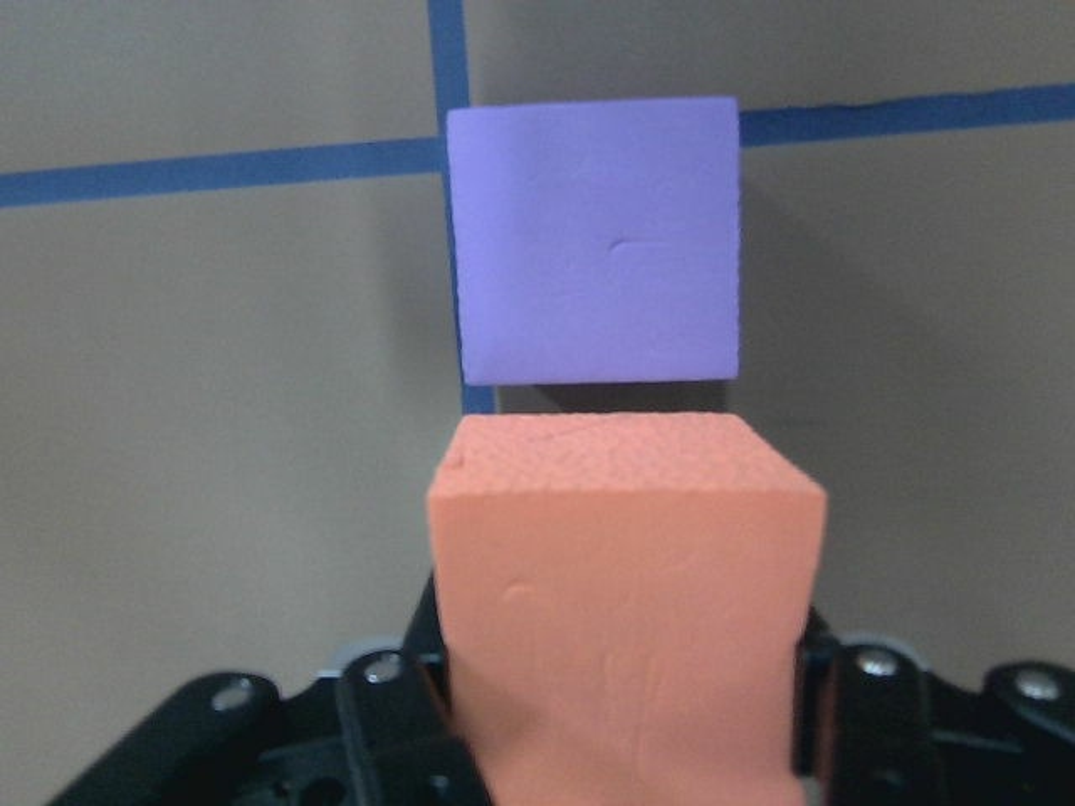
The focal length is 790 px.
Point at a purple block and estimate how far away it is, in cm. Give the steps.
Position in the image: (595, 210)
Endpoints: (457, 246), (737, 237)
Size in pixels = √((737 - 457)² + (246 - 237)²) = 280 px
Actual size ≈ 5.9 cm
Depth = focal length × actual size / size in pixels = 790 × 5.9 / 280 = 16.6 cm
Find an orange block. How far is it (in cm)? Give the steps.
Position in the image: (625, 558)
Endpoints: (440, 609), (807, 609)
Size in pixels = 807 - 440 = 367 px
Actual size ≈ 5.6 cm
Depth = focal length × actual size / size in pixels = 790 × 5.6 / 367 = 12.1 cm
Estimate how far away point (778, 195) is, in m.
0.222
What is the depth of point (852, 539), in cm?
23.8
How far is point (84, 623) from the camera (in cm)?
25.5
